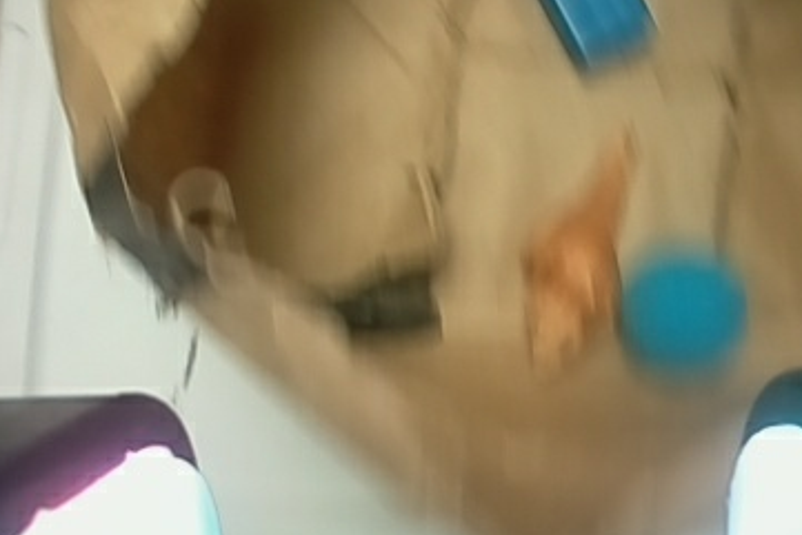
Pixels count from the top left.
Tell me how wide the teal ball is. -> Close to 1.5 inches.
Estimate how far from the lens the shell is. -> Somewhere near 9.3 inches.
The teal ball — depth? -> That's 8.9 inches.
Measure how far the teal ball at column 685, row 311 and the shell at column 572, row 267 are from each other. -> Roughly 1.5 inches.
